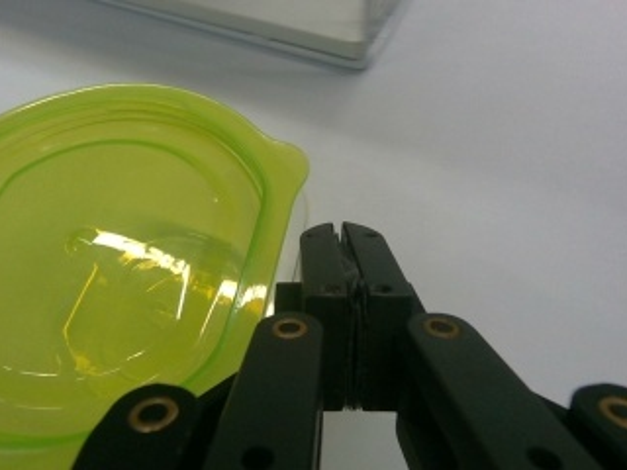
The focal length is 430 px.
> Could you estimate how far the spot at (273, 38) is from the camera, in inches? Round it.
9
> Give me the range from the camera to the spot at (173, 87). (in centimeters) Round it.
22
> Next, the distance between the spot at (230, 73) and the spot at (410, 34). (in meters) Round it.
0.10
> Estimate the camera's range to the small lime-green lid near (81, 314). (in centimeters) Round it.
16
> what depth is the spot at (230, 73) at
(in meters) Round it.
0.22
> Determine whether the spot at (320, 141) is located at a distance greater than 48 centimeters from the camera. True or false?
False.
